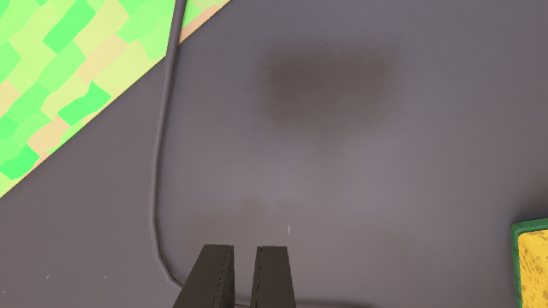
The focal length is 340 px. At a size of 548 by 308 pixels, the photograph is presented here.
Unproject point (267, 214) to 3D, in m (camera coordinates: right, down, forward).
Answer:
(-0.003, 0.030, 0.169)

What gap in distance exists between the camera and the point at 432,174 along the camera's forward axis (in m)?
0.145

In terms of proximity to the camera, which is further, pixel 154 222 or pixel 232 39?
pixel 154 222

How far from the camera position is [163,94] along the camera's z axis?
142mm

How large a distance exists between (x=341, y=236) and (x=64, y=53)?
0.151 meters

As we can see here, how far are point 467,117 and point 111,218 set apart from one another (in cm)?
18.2

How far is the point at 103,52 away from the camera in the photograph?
0.142 m

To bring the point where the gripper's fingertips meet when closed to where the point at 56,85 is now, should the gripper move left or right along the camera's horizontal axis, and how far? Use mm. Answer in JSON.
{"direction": "left", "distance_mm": 89}

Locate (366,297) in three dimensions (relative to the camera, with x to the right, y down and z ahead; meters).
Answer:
(0.050, 0.078, 0.183)

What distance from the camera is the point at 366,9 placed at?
0.121m

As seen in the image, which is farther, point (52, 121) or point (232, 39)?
point (52, 121)

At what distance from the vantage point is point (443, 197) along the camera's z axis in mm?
149

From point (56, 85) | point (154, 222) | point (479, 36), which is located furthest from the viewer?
point (154, 222)

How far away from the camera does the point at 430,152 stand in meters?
0.141

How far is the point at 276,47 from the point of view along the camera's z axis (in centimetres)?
13.2

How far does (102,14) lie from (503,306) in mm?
230

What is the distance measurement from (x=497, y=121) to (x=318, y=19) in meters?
0.080

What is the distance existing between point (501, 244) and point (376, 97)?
93mm

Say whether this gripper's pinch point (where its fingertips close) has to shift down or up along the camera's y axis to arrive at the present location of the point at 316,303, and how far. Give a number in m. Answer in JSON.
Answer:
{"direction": "down", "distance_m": 0.045}

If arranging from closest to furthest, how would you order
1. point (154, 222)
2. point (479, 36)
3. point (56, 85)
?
point (479, 36) < point (56, 85) < point (154, 222)

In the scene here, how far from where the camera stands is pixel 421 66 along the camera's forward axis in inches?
4.97

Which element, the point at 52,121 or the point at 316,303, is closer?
the point at 52,121

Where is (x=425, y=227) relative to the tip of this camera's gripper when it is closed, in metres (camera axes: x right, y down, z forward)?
(0.080, -0.005, 0.047)

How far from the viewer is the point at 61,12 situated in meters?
0.137

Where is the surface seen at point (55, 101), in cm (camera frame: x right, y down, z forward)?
(-10.1, -2.4, 15.6)

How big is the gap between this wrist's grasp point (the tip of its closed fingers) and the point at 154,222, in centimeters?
8.5

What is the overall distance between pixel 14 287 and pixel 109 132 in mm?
158
